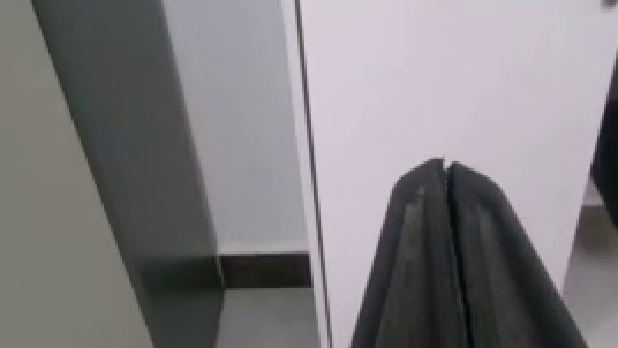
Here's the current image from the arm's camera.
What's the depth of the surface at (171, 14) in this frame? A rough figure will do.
873 mm.
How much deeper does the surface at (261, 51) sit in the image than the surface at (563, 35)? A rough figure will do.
339 mm.
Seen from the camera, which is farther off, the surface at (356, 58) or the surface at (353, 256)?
The surface at (353, 256).
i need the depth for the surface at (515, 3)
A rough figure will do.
542 mm.
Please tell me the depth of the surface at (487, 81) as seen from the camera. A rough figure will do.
587 mm.
